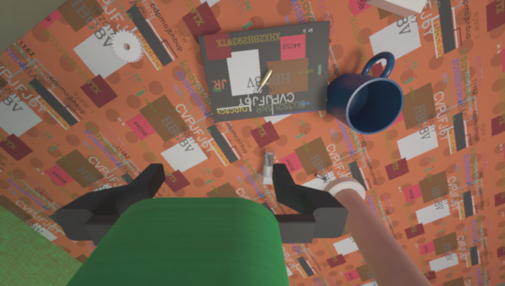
<question>how far from the bolt at x=320, y=176 are the gripper tips right now
(Unit: cm)</question>
<answer>33.0 cm.</answer>
<question>Determine whether the box at x=251, y=61 is positioned to the right of the gripper in the frame.</question>
<answer>Yes.</answer>
<question>Are the gripper fingertips closer than 60 cm to the bolt at x=267, y=167?</question>
<answer>Yes.</answer>
<question>Can you confirm the point at x=183, y=123 lies to the right of the end effector?</question>
<answer>No.</answer>
<question>The plug is the target. How far do I shift sideways and vertically to align in cm?</question>
<answer>4.9 cm right, 4.1 cm up.</answer>
